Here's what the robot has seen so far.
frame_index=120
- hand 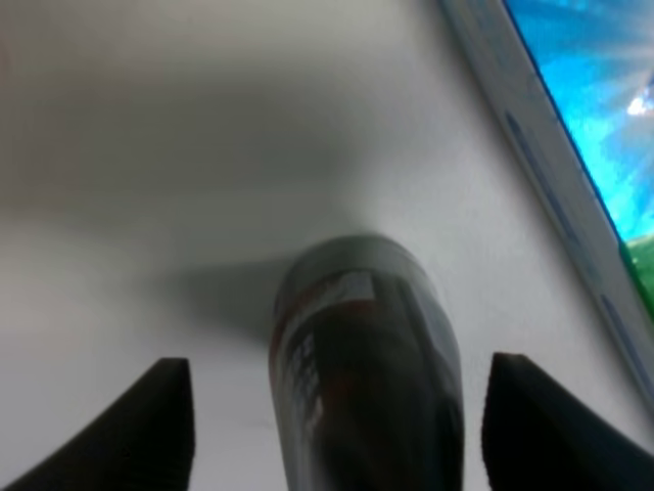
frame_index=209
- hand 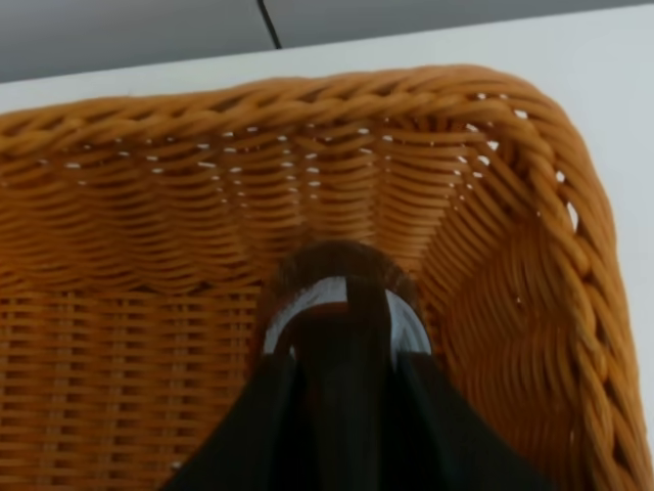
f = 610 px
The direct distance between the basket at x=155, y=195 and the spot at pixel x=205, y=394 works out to one hundred two millimetres.
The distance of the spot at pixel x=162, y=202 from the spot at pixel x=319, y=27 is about one hundred sixty-five millimetres.
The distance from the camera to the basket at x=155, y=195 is one hundred eighty-eight millimetres.
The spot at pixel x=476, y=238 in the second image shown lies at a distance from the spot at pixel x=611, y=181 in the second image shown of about eighty-eight millimetres.
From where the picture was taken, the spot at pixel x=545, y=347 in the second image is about one hundred fifty-one millimetres away.
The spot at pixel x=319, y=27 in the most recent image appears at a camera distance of three hundred fourteen millimetres.
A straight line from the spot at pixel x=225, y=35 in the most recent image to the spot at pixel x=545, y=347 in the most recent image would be two hundred thirty-nine millimetres long.
